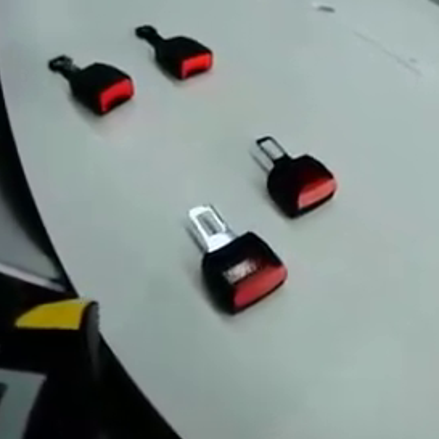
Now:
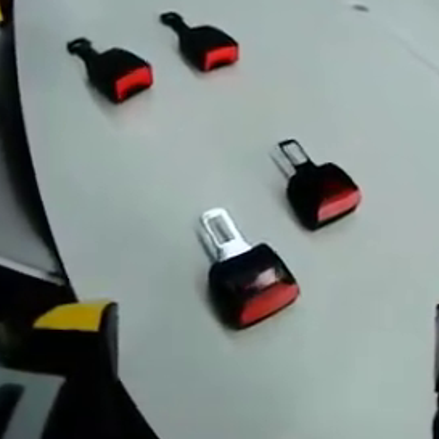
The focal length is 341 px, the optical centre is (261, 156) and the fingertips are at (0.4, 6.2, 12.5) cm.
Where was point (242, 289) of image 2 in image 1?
[234, 275]
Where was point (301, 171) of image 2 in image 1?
[279, 164]
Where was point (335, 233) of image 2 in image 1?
[316, 219]
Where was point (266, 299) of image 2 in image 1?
[256, 283]
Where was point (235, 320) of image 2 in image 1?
[229, 305]
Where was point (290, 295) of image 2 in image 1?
[279, 277]
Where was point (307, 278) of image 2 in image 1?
[294, 262]
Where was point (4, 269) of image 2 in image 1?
[7, 277]
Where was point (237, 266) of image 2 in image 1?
[227, 254]
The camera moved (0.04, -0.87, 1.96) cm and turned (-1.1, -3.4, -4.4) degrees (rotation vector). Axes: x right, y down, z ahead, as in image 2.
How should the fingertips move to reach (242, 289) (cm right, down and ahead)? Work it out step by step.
Match in image 1: (234, 275)
Lens distortion: too large to triangulate
Depth ≈ 20.2 cm
Right of the camera ≈ -1.2 cm
Down from the camera ≈ 8.3 cm
From the fingertips = (right, down, depth) - fingertips = (-1.2, 8.3, 20.2) - (0.4, 6.2, 12.5) = (-1.6, 2.1, 7.7) cm
Between the fingers? no
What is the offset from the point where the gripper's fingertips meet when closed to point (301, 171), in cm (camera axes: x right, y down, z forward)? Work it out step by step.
Match in image 1: (279, 164)
Lens distortion: small
Corrected for the turn = (279, 164) rotated by (1.1, 3.4, 4.4) degrees = (299, 160)
Parallax in y = 160 - 171 = -11 px
Pixels from centre = 160 - 156 = 4 px
Depth = (focal length × move down - pixels from centre × move ahead) / parallax = (341 × (-0.87) - 4 × 1.96) / (-11) = (-296.67 - 7.84) / (-11) = -304.51 / (-11) = 27.7 cm
Right of the camera = (x - centre x) × depth / focal length = (301 - 261) × 27.7 / 341 = 3.2 cm
Down from the camera = (y - centre y) × depth / focal length = (171 - 156) × 27.7 / 341 = 1.2 cm
From the fingertips = (right, down, depth) - fingertips = (3.2, 1.2, 27.7) - (0.4, 6.2, 12.5) = (2.8, -5.0, 15.2) cm
Between the fingers? no
